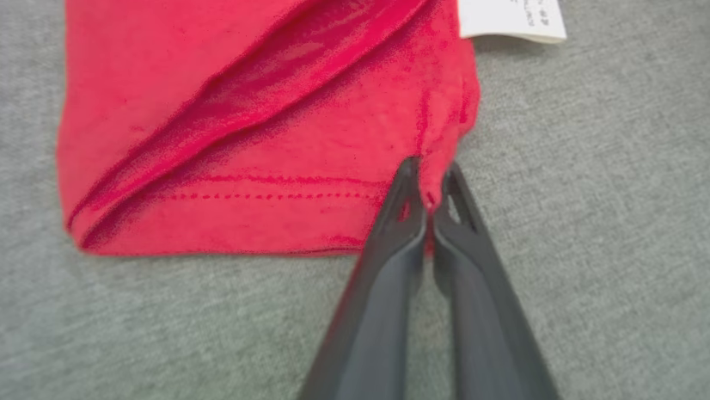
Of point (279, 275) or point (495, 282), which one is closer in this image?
point (495, 282)

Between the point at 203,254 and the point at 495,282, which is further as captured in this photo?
the point at 203,254

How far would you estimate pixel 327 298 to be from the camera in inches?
3.95

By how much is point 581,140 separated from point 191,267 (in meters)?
0.105

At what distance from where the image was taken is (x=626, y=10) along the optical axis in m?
0.123

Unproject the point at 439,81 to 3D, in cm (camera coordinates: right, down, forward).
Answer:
(2.3, -3.2, 10.8)

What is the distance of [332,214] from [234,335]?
0.033 meters

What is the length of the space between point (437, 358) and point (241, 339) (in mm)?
43

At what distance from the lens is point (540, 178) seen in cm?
10.8

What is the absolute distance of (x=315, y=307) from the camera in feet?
0.327

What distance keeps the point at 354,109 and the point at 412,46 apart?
0.025 meters

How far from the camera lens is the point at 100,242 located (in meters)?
0.098

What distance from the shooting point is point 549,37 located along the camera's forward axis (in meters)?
0.107

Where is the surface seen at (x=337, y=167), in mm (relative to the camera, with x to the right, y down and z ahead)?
(-4, -8, 105)

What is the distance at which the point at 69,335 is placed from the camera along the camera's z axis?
0.317ft

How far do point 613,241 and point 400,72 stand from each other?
0.073m

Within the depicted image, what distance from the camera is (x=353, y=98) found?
10.9 centimetres

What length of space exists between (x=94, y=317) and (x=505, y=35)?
125 mm

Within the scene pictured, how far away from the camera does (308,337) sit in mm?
98

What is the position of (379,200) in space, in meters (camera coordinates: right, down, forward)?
(0.006, 0.000, 0.103)
